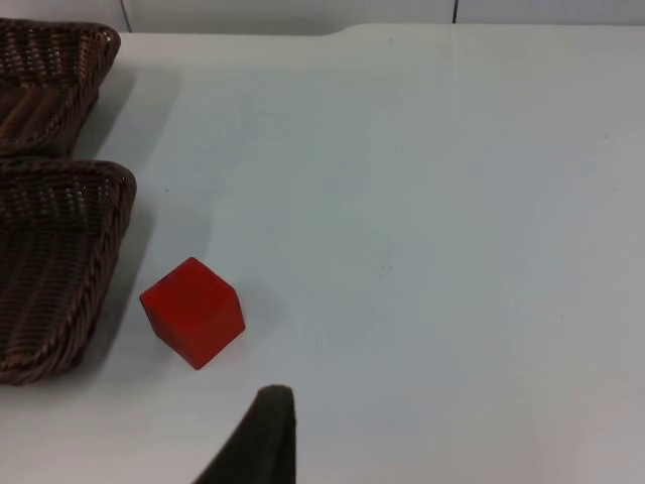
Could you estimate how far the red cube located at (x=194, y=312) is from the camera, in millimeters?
411 mm
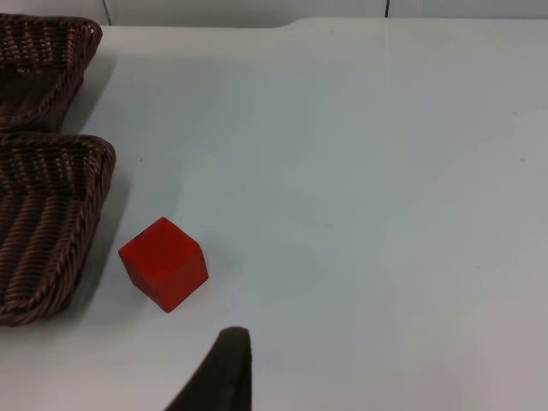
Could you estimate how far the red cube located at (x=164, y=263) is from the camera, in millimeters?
411 mm
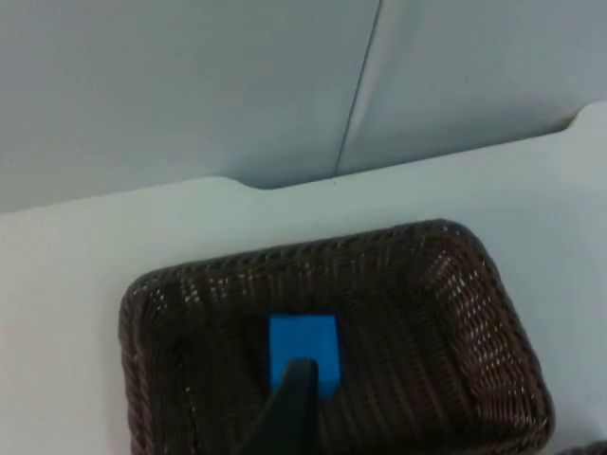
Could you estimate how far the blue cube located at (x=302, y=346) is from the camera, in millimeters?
420 mm
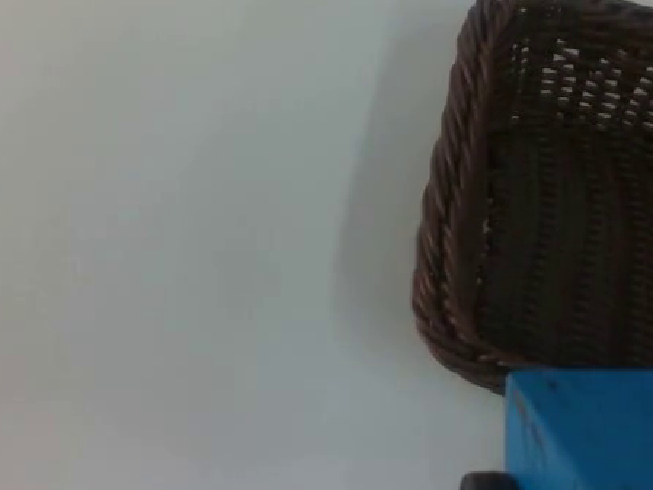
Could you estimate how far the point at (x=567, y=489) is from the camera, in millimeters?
85 mm
